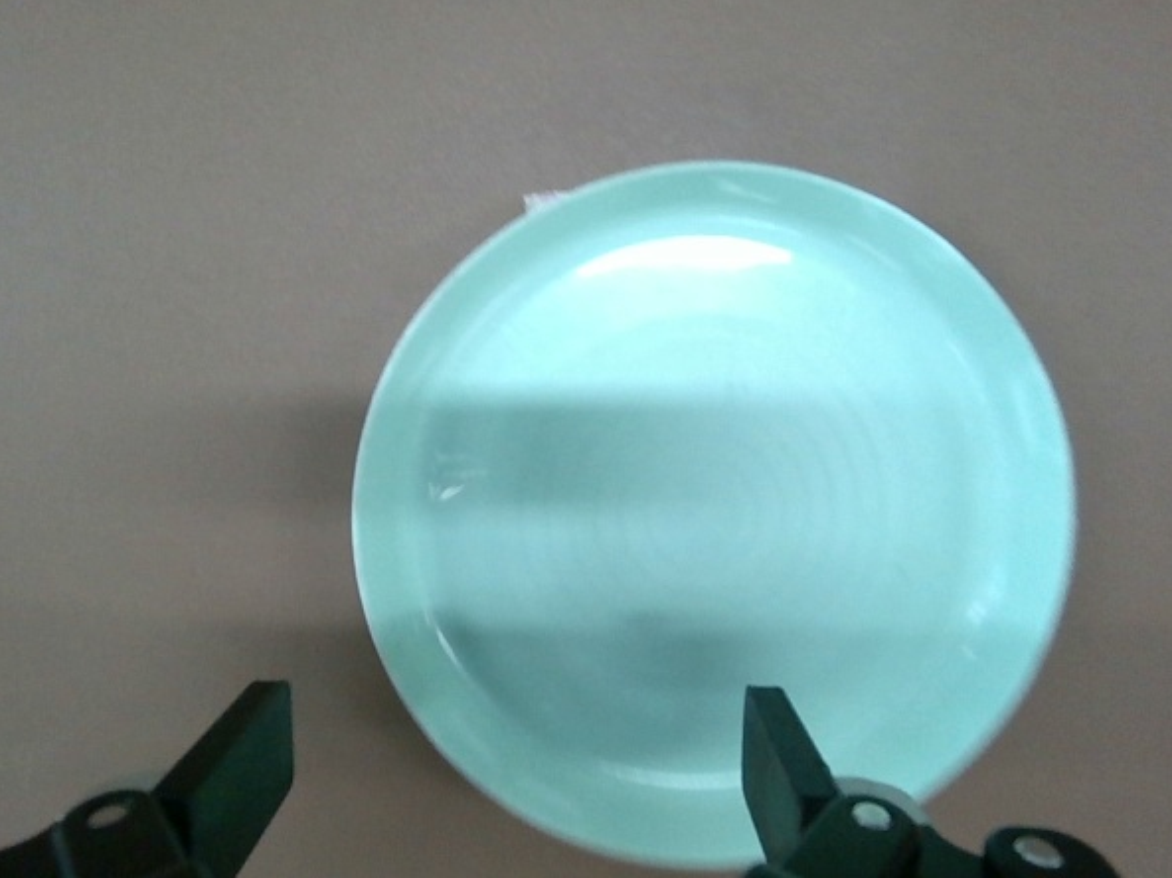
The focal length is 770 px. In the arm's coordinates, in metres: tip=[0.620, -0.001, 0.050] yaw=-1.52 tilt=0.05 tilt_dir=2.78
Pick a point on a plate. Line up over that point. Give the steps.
Plate: pixel (716, 434)
Where the gripper would land: (534, 609)
Offset right in the image ≈ 0.052 m
Offset up in the image ≈ 0.048 m
Image right, in the arm's axes = (cos(yaw), sin(yaw)) = (cos(-1.52), sin(-1.52)) = (0.051, -0.999)
Image up, in the arm's axes = (-sin(yaw), cos(yaw)) = (0.999, 0.051)
Move = offset right × image right + offset up × image up = 0.052 × (0.051, -0.999) + 0.048 × (0.999, 0.051) = (0.051, -0.049) m
New position = tip + move = (0.620, -0.001) + (0.051, -0.049) = (0.671, -0.050) m
Length of the move = √(0.051² + (-0.049)²) = 0.071 m
Lined up before the move (within 0.02 m)? 0.071 ≥ 0.02, so no
